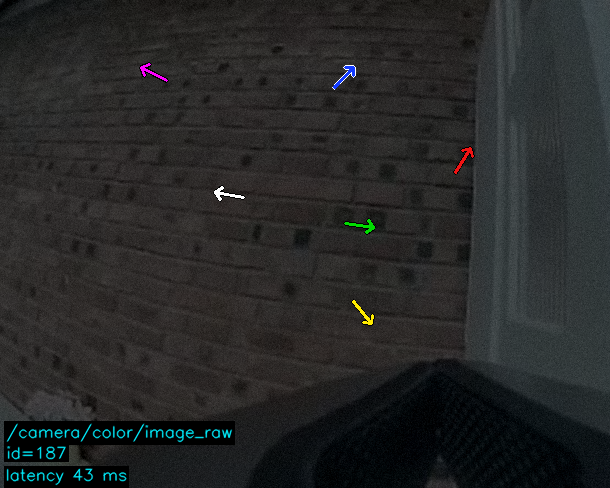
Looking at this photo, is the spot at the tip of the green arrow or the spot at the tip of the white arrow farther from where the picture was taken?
My answer is the spot at the tip of the white arrow.
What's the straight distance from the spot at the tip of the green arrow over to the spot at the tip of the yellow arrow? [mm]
I'd say 203 millimeters.
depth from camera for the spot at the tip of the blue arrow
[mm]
It's 791 millimeters away.
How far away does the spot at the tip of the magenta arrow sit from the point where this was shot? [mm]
Roughly 1054 millimeters.
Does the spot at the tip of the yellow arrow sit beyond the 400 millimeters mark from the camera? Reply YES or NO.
YES
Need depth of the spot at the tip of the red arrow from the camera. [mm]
656 millimeters.
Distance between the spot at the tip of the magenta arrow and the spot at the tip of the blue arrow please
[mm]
It comes to 742 millimeters.
